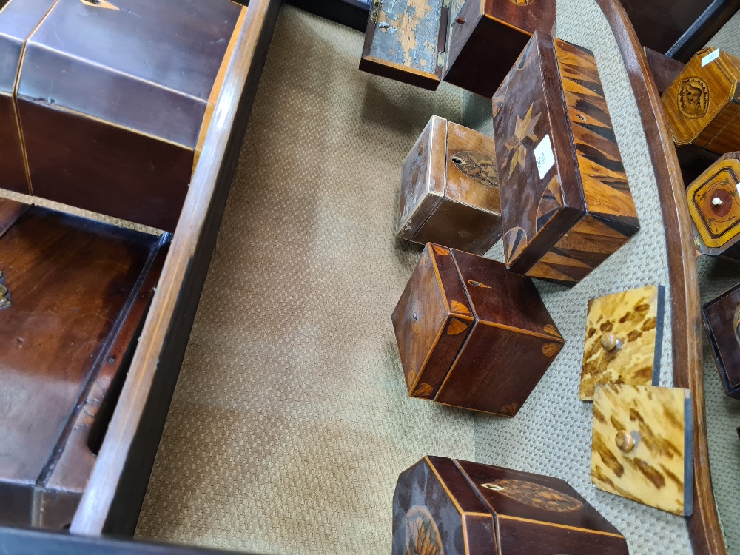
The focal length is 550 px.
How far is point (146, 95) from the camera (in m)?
0.453
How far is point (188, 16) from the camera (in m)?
0.514
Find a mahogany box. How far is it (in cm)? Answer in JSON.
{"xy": [559, 166], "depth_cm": 39.8}
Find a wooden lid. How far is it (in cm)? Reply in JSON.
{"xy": [535, 157], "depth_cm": 43.5}
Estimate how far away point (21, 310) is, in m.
0.417
